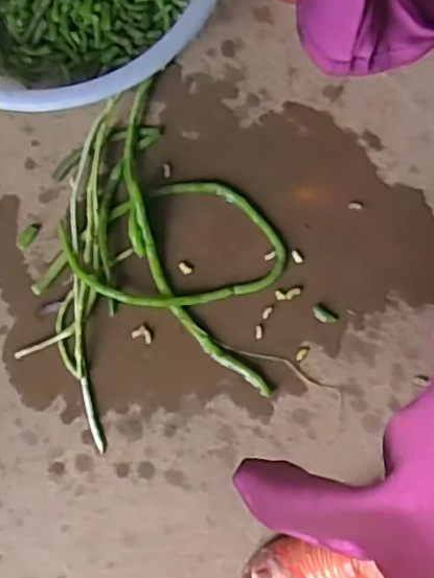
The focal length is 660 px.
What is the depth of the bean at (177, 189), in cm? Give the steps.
Opposite edges: (71, 271), (272, 225)
Physical size: about 20.2 cm
Apparent size = sqrt((272 - 71)^2 + (271 - 225)^2) = 206 px
Distance = focal length * physical size / apparent size = 660 * 20.2 / 206 = 64.7 cm
